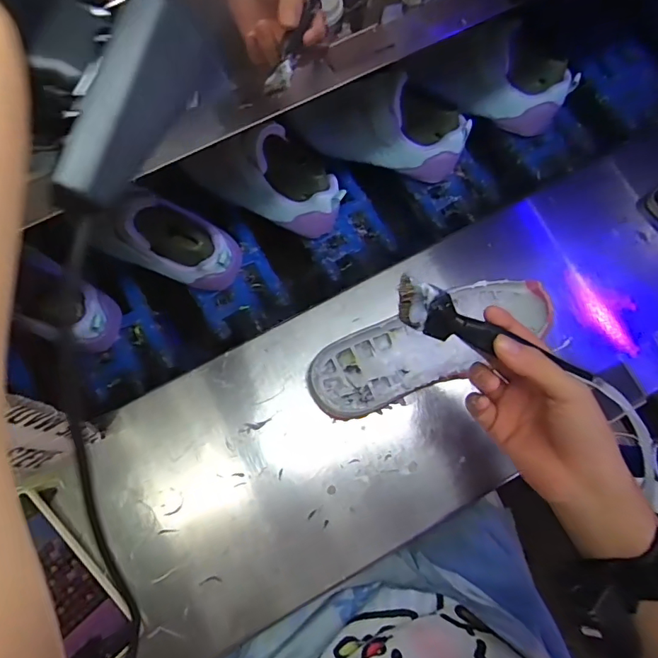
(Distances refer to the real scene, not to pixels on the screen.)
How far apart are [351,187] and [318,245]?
0.298 ft

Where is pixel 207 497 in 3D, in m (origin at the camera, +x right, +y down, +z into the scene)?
(-0.114, 0.159, 0.448)

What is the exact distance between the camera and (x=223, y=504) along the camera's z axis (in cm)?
44.7

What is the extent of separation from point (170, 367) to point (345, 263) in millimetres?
226

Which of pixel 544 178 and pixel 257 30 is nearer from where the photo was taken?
pixel 257 30

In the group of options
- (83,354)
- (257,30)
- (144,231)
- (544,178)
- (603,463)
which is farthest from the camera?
(544,178)

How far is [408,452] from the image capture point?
0.46m

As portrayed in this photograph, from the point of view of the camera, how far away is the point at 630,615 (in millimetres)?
313

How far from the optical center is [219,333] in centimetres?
52.4

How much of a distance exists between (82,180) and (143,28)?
0.05m

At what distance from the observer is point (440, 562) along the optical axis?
1.722 ft

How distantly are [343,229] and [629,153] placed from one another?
0.57 m

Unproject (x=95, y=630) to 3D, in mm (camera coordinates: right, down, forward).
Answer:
(-202, 261, 412)

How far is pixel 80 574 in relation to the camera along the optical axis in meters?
0.42

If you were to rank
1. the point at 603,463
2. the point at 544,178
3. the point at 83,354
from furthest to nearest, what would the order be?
the point at 544,178, the point at 83,354, the point at 603,463

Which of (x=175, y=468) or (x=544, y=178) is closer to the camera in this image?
(x=175, y=468)

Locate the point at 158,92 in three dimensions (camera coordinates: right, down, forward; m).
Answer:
(-0.052, -0.072, 0.145)

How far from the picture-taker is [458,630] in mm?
429

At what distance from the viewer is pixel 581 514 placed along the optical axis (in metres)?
0.31

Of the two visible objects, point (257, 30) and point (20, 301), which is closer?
point (257, 30)

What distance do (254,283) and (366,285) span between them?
132mm

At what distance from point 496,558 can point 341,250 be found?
1.271 ft

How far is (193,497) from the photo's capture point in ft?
1.47
